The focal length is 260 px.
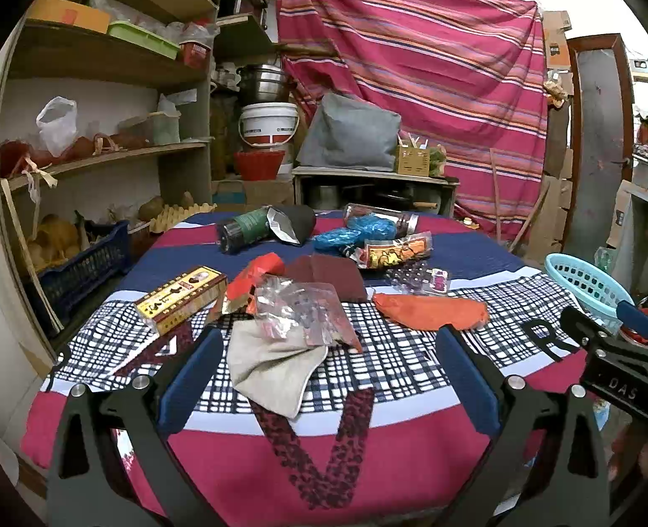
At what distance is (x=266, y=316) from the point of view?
0.701 feet

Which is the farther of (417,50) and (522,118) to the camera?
(522,118)

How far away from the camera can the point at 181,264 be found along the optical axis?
385 millimetres

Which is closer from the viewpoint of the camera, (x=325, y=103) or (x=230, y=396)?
(x=230, y=396)

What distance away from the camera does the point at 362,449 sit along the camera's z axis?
14.3 centimetres

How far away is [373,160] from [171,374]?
3.931 feet

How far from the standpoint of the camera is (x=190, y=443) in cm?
13.5

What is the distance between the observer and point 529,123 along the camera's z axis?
46.94 inches

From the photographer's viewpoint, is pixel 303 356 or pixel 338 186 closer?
pixel 303 356

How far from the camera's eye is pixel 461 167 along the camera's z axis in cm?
140.6

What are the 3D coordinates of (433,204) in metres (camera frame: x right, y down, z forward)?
(0.464, -0.250, 1.019)

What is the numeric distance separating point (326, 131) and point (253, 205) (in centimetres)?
51.1

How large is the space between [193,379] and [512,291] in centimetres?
40.3

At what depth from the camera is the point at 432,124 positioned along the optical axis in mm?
1277

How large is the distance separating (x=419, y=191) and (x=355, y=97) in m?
0.632

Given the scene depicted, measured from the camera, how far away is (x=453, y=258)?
418 mm

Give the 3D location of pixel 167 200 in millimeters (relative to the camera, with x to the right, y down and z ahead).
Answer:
(-696, -273, 976)

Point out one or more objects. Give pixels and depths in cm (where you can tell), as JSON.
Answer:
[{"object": "dark blue crate", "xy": [84, 270]}, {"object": "crumpled clear wrapper", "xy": [303, 314]}, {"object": "gold box", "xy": [181, 299], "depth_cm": 26.7}, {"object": "cloth-covered table", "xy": [328, 472], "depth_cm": 12.8}, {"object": "orange wrapper", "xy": [431, 312], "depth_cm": 27.6}, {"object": "maroon packet", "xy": [328, 276], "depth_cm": 33.6}]
